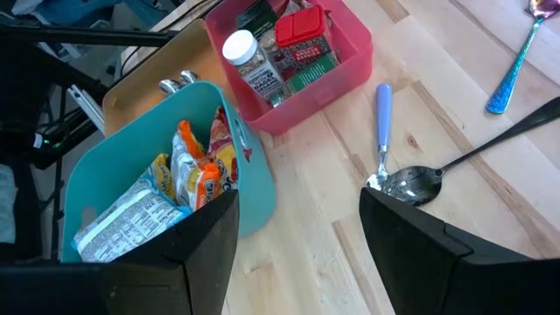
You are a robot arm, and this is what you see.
**Question:** Please report the distance between the lens and the point at <474, 192>. (in cm)
**Answer:** 29.1

**Question:** Which one is more in the foreground, the point at <339, 46> or the blue handle at <382, 123>?
**Answer:** blue handle at <382, 123>

**Question:** Which is the far one, the point at <317, 184> or the point at <544, 196>?
**Answer:** point at <317, 184>

**Question:** Tell me which of the point at <82, 87> and the point at <510, 141> sits nearer to the lens.
**Answer:** point at <510, 141>

